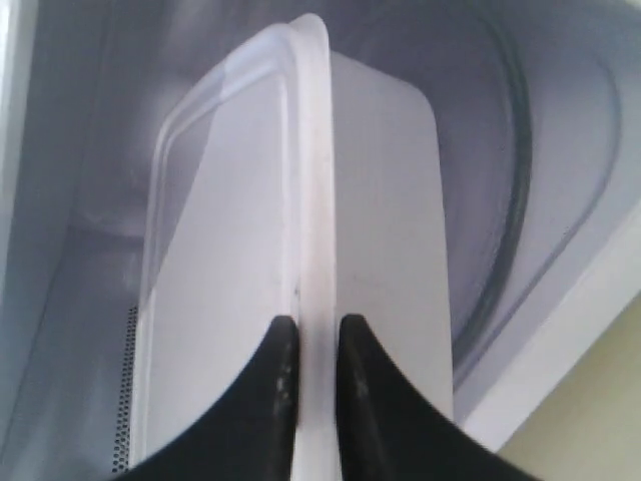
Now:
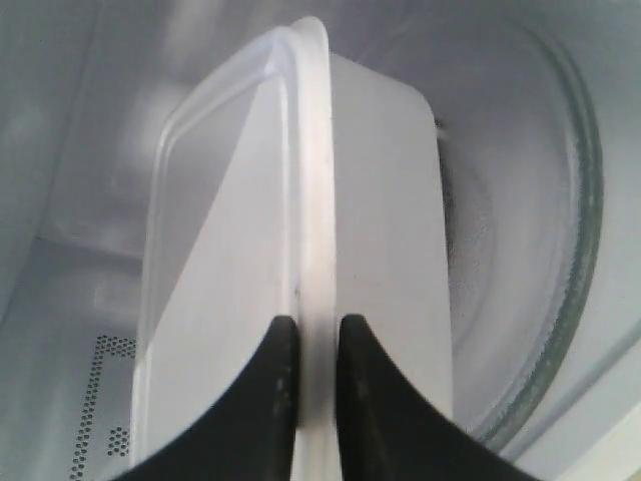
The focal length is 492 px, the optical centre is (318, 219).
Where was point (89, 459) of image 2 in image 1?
[130, 413]
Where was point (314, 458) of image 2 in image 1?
moved
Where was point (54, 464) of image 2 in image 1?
[100, 418]
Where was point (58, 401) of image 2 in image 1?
[99, 366]
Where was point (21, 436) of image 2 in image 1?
[70, 396]
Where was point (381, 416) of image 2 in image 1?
on the gripper
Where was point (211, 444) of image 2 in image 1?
on the gripper
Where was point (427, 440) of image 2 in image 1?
on the gripper
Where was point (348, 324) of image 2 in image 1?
on the gripper
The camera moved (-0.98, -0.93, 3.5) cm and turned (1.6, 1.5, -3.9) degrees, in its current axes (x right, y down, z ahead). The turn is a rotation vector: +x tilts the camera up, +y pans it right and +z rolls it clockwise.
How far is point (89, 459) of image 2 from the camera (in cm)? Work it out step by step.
Same point in image 1: (130, 413)
Lens distortion: small
With the camera's turn undone = (130, 413) rotated by (-1.6, -1.5, 3.9) degrees = (99, 417)
Disparity in y = 417 − 459 = -42 px
Pixels from centre = 417 − 219 = 198 px
Depth = (focal length × move down − pixels from centre × move ahead) / disparity = (492 × (-0.93) − 198 × 3.5) / (-42) = (-457.56 − 693) / (-42) = -1150.56 / (-42) = 27.4 cm
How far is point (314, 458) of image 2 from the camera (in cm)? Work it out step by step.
Same point in image 1: it moved, so can't triangulate
Depth ≈ 10.6 cm
